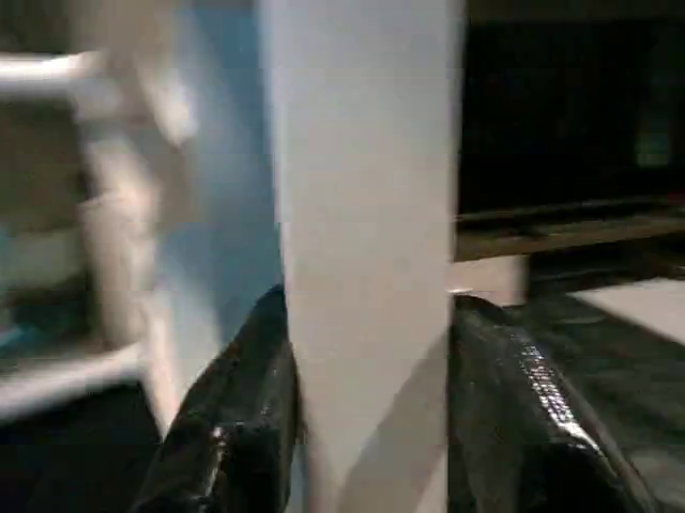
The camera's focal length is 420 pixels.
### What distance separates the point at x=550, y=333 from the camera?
Maybe 53.3 cm.

